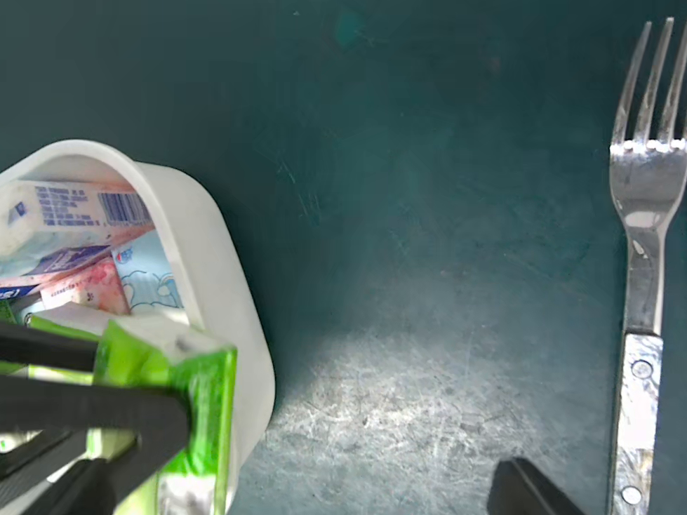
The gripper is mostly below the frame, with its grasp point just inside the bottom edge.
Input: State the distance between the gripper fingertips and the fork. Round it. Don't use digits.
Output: seventeen centimetres
